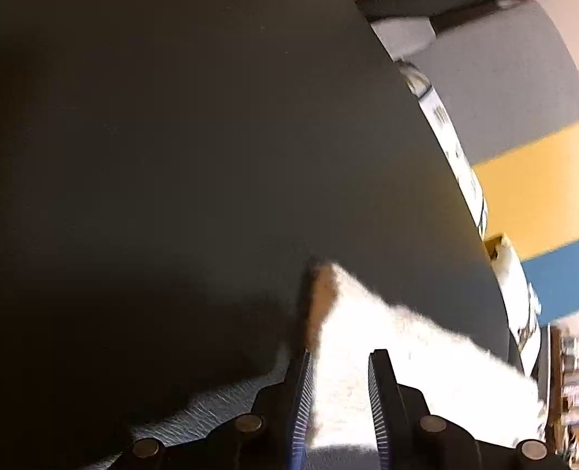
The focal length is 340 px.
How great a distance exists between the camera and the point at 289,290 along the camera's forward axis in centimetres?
14.5

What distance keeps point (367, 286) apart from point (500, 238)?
92.8 centimetres

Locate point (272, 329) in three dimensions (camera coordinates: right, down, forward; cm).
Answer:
(-0.7, 3.8, 13.3)

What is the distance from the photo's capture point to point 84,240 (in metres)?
0.091

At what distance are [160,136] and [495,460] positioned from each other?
0.148m

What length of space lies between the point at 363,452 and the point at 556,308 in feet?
4.078

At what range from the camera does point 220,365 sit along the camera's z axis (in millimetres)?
113

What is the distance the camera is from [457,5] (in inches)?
25.69

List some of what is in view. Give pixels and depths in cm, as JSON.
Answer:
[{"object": "sleeve cuff", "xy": [342, 319], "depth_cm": 16.0}]

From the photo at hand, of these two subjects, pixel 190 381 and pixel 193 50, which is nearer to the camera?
pixel 190 381

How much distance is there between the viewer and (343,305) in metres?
0.163

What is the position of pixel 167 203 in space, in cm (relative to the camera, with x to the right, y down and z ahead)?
(-4.4, -1.2, 11.5)

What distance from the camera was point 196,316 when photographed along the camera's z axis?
0.368 feet

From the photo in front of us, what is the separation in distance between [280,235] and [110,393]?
0.095 meters

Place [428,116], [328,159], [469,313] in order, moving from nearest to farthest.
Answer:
[328,159] < [469,313] < [428,116]

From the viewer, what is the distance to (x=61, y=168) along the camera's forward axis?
8.9cm

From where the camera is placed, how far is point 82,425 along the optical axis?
2.89 inches

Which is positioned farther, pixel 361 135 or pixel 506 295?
pixel 506 295
